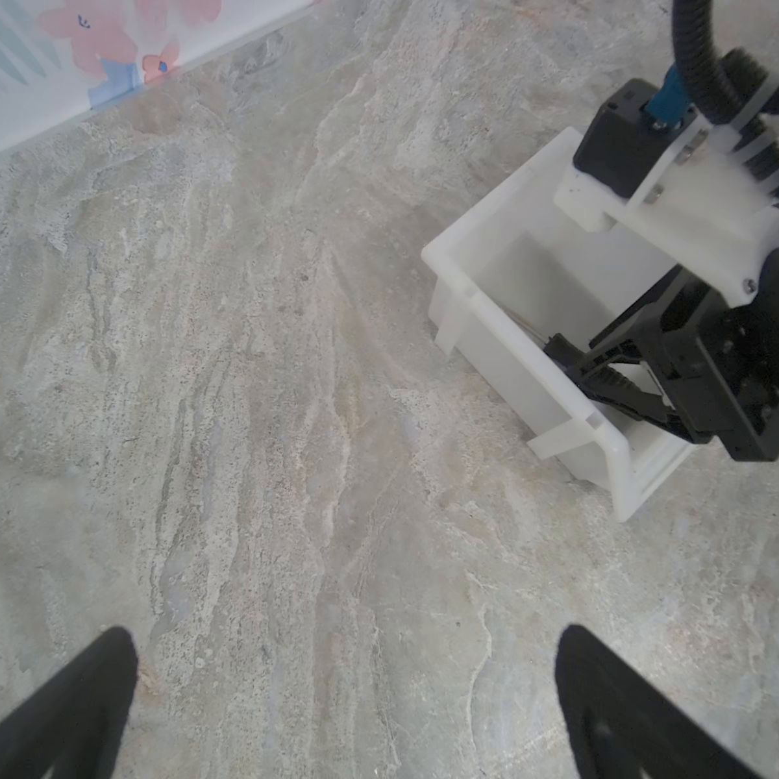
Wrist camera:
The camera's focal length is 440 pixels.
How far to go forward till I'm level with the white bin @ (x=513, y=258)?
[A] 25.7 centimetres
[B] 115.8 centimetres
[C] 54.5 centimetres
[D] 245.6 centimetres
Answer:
A
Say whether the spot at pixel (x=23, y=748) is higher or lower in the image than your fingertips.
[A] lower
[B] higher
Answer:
A
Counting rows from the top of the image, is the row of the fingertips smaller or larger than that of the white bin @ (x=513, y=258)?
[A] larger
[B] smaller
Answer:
A
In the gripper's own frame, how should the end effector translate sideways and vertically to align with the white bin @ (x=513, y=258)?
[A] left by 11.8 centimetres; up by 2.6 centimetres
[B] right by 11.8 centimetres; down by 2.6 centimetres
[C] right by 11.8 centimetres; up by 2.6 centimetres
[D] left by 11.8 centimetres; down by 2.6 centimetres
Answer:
C
